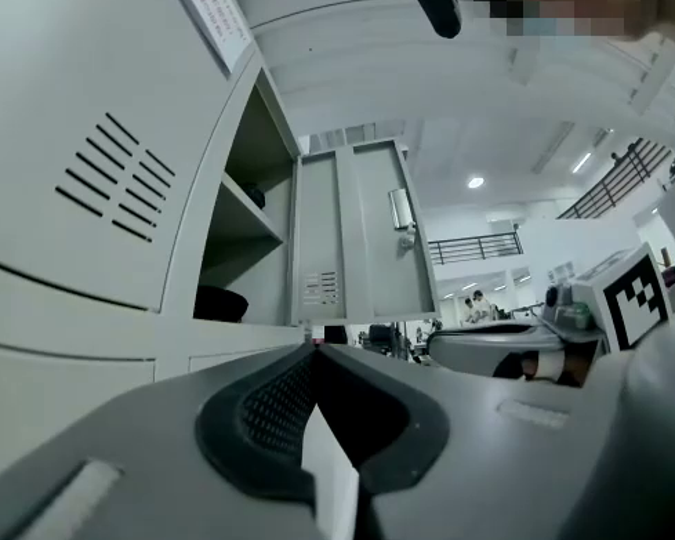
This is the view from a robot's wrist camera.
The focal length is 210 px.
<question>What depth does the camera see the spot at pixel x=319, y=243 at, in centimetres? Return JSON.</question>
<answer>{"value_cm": 40.4}</answer>
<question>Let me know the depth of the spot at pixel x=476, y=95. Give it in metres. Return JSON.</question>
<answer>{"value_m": 0.932}</answer>
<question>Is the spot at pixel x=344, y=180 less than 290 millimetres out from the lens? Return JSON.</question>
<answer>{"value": false}</answer>
